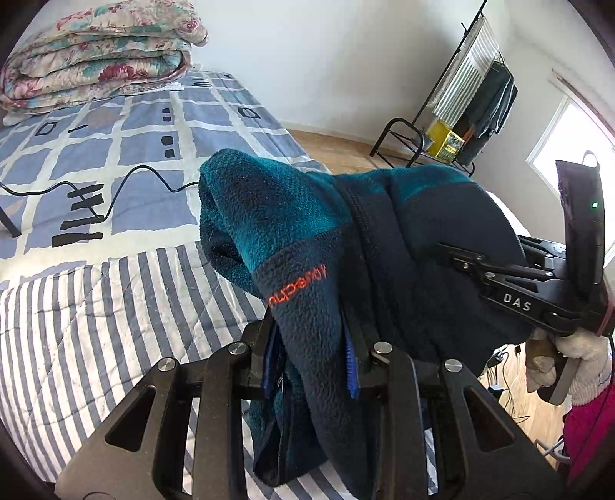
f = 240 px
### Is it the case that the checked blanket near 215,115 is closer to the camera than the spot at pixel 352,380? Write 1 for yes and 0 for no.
0

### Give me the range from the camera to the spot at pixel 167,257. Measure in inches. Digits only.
8.5

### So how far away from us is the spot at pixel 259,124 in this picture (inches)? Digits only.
21.8

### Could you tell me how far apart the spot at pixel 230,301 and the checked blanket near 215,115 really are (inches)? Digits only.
20.0

